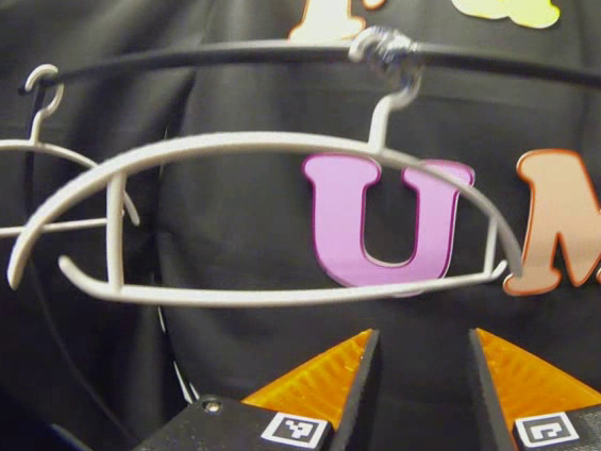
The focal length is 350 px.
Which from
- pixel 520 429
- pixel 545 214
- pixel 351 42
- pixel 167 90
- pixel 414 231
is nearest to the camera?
pixel 520 429

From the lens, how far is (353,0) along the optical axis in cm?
57.2

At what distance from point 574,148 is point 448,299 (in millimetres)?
377

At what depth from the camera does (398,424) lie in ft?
1.895

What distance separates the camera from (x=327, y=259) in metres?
0.607

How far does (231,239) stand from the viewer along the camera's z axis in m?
0.677

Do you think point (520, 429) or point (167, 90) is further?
point (167, 90)

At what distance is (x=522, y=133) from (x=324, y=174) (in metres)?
0.360

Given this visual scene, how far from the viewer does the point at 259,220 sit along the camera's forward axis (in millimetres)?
655

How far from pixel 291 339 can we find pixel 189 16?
2.755 feet

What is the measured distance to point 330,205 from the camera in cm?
60.1

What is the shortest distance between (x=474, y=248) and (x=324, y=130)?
0.365 metres

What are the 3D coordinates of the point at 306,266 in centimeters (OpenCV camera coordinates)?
(0.9, 8.4, 62.4)

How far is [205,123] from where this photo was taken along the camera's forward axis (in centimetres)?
71.4

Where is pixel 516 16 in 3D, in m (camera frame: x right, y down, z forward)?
(0.396, -0.477, 0.453)

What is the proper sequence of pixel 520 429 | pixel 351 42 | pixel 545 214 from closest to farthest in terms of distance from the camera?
pixel 520 429, pixel 351 42, pixel 545 214

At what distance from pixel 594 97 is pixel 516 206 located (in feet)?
0.947

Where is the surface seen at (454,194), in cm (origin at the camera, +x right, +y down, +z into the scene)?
(25.3, -5.6, 51.7)

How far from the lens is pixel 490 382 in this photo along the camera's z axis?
95mm

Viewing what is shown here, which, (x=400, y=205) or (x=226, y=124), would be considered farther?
(x=226, y=124)

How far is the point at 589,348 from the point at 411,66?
27.36 inches

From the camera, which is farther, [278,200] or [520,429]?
[278,200]

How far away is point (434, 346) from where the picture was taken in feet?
1.782
